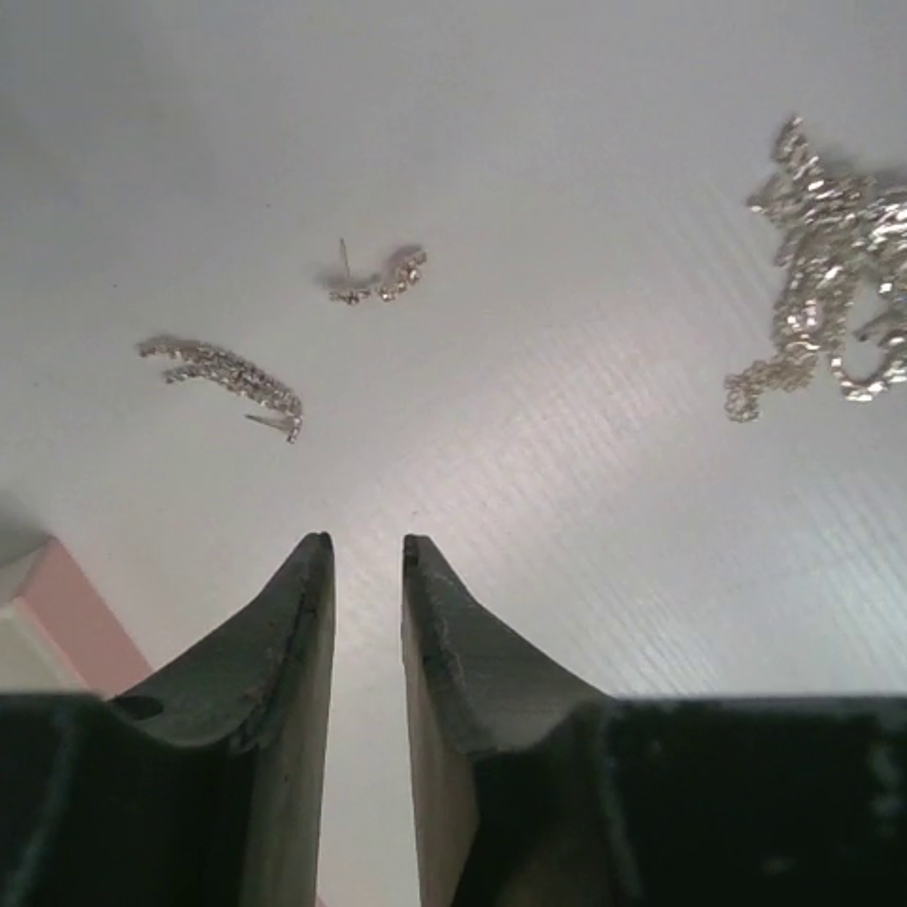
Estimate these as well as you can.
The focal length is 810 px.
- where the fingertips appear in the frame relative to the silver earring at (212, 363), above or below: Below.
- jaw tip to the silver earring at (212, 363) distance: 3.3 in.
